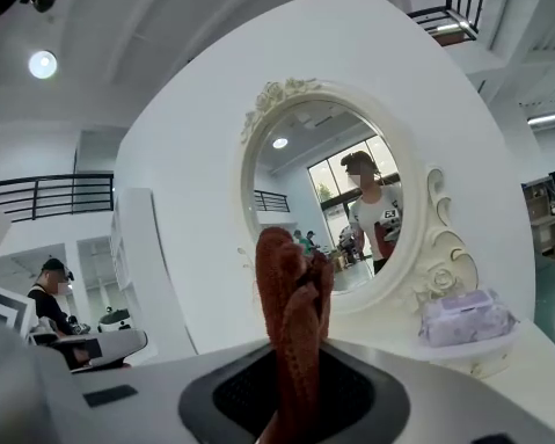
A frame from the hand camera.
| the rust-red cloth at (291,319) depth from viewpoint | 8.2 cm |
| farther object (the point at (457,273) | the point at (300,303)) | The point at (457,273) |
| d(the rust-red cloth at (291,319), the point at (457,273)) | 38.4 cm |
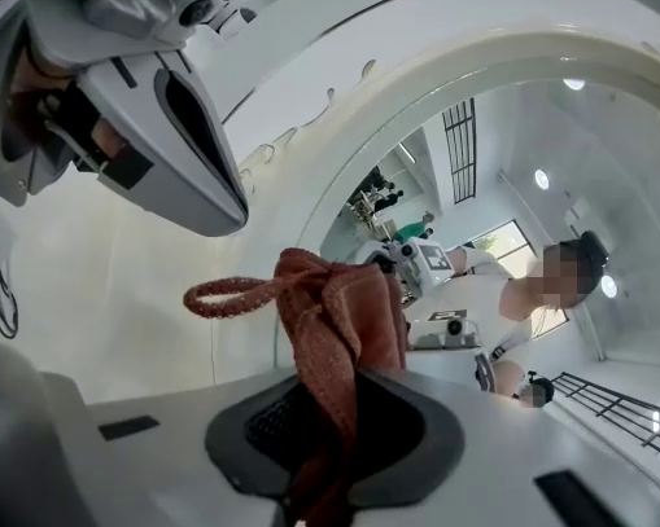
| the cloth at (336,315) depth from viewpoint | 9.5 cm |
| farther object (the point at (318,188) | the point at (263,156)) | The point at (263,156) |
| d(the cloth at (336,315), the point at (310,134)) | 19.0 cm |
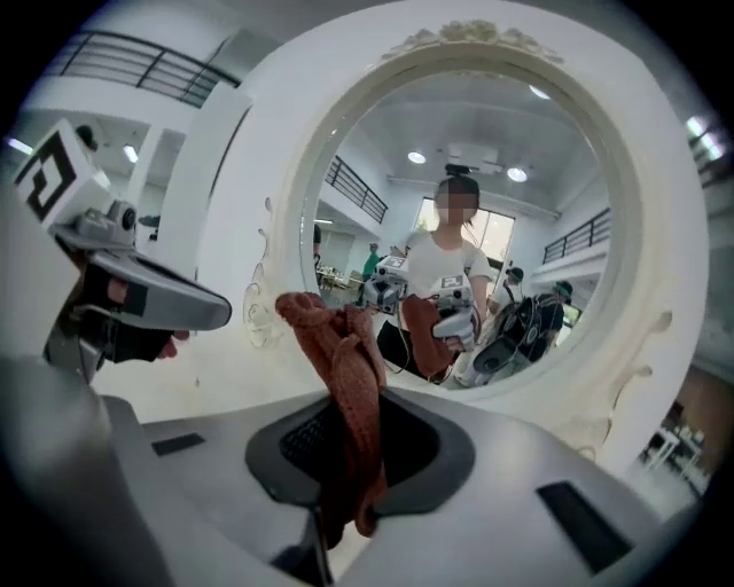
| the cloth at (343,380) depth from viewpoint | 8.6 cm |
| farther object (the point at (437,402) | the point at (268,253)) | The point at (268,253) |
| d(the point at (320,156), the cloth at (343,380)) | 34.9 cm |
